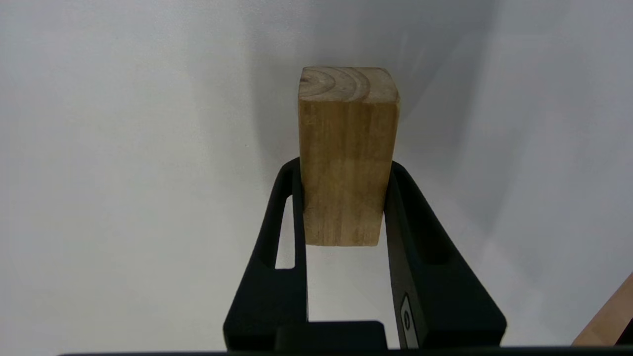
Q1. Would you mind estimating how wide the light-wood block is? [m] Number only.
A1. 0.028

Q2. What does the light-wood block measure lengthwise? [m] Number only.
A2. 0.063

